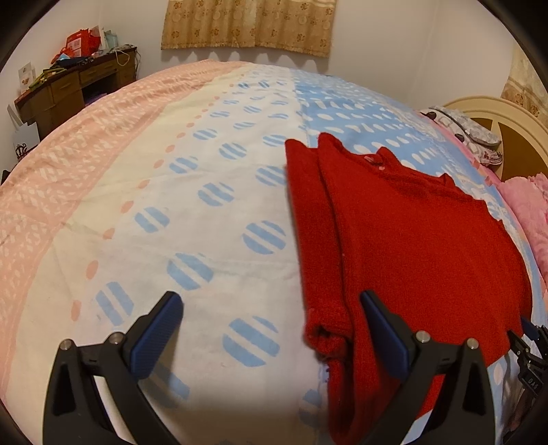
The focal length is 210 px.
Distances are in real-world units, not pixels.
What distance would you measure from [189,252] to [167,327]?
54mm

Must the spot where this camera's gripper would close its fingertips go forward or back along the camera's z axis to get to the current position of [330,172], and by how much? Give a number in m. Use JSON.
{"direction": "forward", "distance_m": 0.021}

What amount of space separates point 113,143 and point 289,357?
0.291m

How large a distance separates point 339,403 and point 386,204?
6.16 inches

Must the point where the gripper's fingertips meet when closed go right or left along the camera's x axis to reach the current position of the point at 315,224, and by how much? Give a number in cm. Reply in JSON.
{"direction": "right", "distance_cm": 3.0}

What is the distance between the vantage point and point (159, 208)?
147mm

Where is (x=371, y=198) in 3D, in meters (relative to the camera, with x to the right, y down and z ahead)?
(0.087, -0.030, 0.158)

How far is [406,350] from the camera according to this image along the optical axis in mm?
60

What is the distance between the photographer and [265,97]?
348 mm

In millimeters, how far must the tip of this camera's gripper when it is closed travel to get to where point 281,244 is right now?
32

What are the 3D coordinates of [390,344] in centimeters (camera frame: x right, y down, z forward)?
(5.3, 4.8, 7.0)

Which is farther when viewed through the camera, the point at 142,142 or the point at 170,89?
the point at 170,89

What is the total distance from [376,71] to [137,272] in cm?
224.0

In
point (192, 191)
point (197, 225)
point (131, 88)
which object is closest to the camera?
point (197, 225)

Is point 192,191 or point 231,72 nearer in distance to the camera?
point 192,191

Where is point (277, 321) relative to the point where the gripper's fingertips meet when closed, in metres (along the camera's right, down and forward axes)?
(0.006, 0.014, -0.021)

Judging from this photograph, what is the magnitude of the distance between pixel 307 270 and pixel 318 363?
5.4 cm

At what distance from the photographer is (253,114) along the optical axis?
27.9 centimetres

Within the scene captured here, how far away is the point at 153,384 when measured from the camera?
0.245 ft

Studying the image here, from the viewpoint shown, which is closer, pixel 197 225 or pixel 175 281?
pixel 175 281

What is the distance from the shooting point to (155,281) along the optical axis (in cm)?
11.1

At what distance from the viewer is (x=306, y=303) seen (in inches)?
4.23

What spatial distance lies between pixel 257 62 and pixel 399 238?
1982 mm

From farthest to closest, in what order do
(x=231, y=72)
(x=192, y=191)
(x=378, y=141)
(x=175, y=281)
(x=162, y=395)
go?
(x=231, y=72)
(x=378, y=141)
(x=192, y=191)
(x=175, y=281)
(x=162, y=395)

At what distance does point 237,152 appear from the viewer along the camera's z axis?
207 mm

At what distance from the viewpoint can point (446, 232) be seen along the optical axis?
161 mm

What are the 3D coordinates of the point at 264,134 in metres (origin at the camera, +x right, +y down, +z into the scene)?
(-0.003, -0.123, 0.239)
